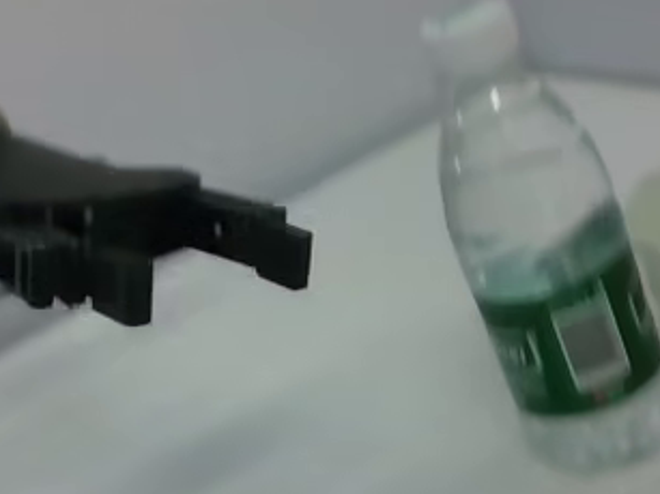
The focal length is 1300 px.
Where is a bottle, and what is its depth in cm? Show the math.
Pixel: (532, 211)
Opposite edges: (458, 16), (625, 461)
Apparent span = sqrt((625 - 458)^2 + (461 - 16)^2) = 475 px
True span ≈ 17.2 cm
Depth = focal length * true span / apparent span = 1300 * 17.2 / 475 = 47.1 cm
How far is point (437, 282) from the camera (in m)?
0.700
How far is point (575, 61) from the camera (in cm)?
90.4
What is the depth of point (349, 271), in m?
0.763
